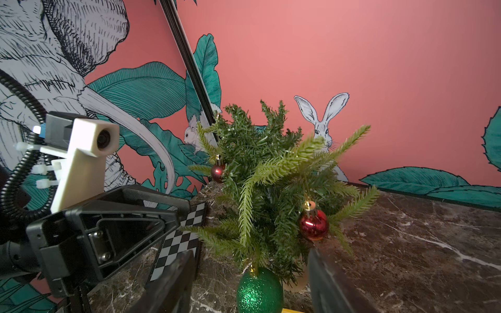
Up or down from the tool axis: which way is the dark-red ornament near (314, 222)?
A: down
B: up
A
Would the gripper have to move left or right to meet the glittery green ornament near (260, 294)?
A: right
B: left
A
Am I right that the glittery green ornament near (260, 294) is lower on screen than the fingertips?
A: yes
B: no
A
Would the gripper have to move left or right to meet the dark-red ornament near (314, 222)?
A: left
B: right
B
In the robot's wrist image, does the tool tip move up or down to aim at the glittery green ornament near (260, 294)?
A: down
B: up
A
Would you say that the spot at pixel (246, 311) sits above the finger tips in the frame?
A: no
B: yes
A
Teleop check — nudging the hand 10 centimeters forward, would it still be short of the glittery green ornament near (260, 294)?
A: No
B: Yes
A
